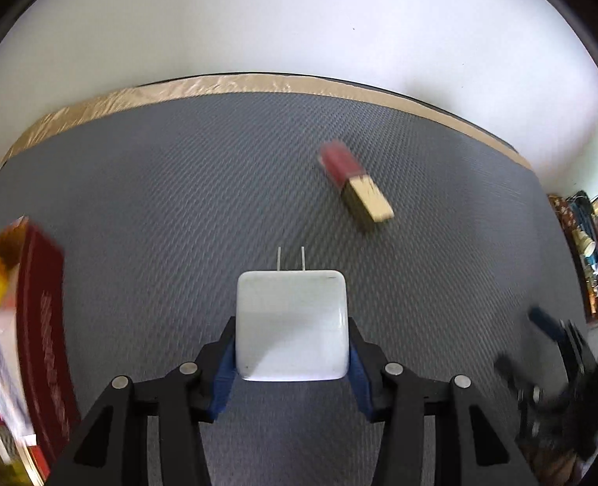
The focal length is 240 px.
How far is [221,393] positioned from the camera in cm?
6.9

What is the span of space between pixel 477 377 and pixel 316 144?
0.240 meters

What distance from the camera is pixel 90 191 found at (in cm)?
15.2

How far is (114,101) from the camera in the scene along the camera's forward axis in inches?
8.55

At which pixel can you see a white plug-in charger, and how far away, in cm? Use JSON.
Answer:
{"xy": [291, 301], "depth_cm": 9.7}

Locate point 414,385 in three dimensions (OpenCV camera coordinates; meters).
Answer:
(0.039, 0.046, 0.063)

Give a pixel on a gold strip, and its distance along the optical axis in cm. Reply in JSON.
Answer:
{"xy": [217, 85], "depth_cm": 24.0}

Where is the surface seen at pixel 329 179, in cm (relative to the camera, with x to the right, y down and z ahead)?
(2.4, -5.0, 18.5)

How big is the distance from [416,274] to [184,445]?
0.167 metres

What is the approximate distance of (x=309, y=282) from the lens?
0.100m

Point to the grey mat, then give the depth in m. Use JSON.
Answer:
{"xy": [158, 191], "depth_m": 0.159}

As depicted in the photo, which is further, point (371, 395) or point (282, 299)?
point (282, 299)

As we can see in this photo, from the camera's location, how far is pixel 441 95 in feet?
1.029

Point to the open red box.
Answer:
[40,301]

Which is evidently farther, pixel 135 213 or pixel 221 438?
pixel 135 213

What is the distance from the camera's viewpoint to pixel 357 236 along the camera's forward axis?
164mm

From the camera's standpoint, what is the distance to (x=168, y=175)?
0.167m

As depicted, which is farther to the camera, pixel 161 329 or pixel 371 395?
pixel 161 329

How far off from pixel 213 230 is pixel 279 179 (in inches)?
2.49

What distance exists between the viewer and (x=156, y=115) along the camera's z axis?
204 mm

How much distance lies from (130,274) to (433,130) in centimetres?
36.4
